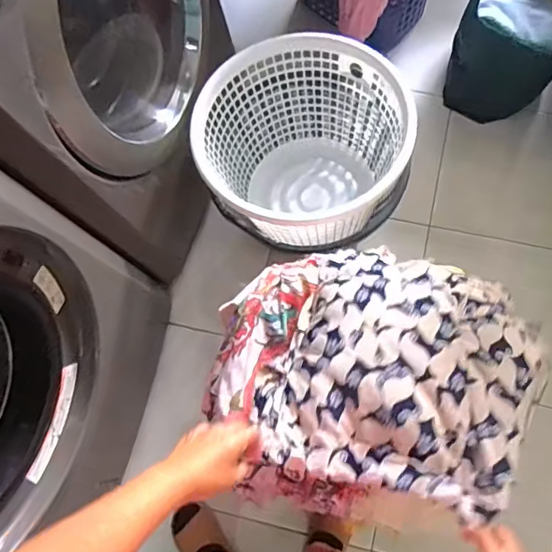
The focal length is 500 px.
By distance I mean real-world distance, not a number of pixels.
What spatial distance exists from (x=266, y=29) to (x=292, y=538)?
1373 millimetres

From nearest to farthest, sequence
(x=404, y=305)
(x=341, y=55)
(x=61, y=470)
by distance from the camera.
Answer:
(x=404, y=305) < (x=61, y=470) < (x=341, y=55)

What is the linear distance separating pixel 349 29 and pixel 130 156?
670 millimetres

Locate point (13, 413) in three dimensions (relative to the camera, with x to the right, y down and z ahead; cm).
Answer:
(-45.4, 24.0, 91.2)

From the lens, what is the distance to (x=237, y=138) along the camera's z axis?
1.18 meters

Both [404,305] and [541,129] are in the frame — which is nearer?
[404,305]

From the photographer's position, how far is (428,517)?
709mm

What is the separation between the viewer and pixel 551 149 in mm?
1266

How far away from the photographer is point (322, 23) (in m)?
1.46

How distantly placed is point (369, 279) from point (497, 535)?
0.38 meters

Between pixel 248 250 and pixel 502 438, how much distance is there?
2.960 feet

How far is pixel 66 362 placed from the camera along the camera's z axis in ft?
3.02

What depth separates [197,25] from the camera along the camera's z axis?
40.72 inches

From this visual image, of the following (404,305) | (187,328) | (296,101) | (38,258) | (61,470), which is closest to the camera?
(404,305)

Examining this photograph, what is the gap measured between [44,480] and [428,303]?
73.0 cm

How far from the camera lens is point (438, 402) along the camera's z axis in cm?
64.4

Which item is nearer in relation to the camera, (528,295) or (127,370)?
(127,370)

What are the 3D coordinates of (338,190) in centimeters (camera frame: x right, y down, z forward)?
(16.2, -22.0, 128.3)

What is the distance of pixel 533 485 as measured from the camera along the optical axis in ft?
3.62

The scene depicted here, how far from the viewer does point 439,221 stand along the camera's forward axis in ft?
4.18

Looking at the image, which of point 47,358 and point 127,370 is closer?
point 47,358

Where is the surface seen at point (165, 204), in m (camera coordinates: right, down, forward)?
(-0.238, -0.156, 1.122)

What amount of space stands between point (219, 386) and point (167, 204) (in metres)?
0.49
